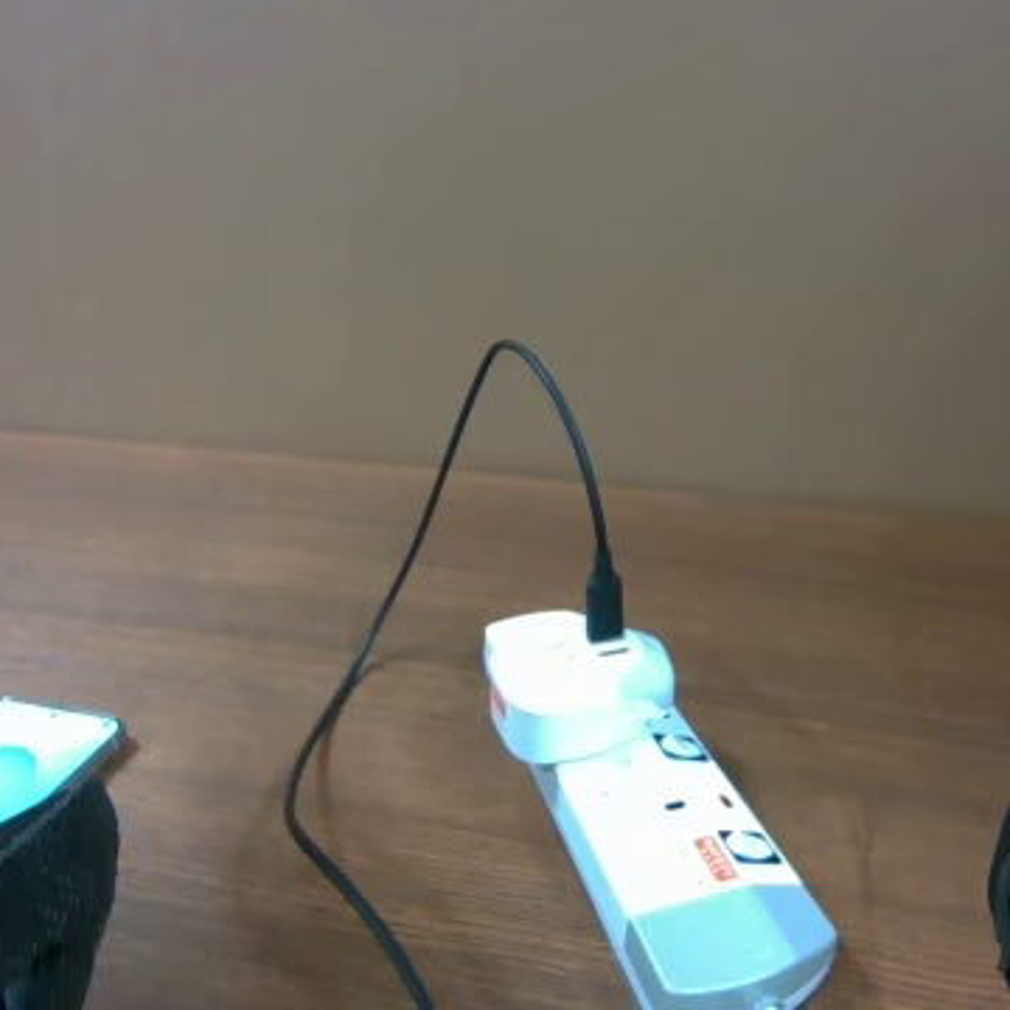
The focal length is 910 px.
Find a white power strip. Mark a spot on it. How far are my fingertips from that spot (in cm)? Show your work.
Where the fingertips would meet: pixel (553, 836), depth ~ 9.5 cm
White power strip: pixel (722, 935), depth ~ 27.8 cm
Forward = object depth - fingertip depth = 27.8 - 9.5 = 18.3 cm
Right of the fingertips ~ 5.1 cm
Down from the fingertips ~ 9.8 cm
Straight-line distance = sqrt(forward**2 + right**2 + down**2) = sqrt(18.3**2 + 5.1**2 + 9.8**2) = 21.4 cm
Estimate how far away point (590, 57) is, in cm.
54.1
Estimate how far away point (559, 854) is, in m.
0.337
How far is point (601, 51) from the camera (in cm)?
54.0
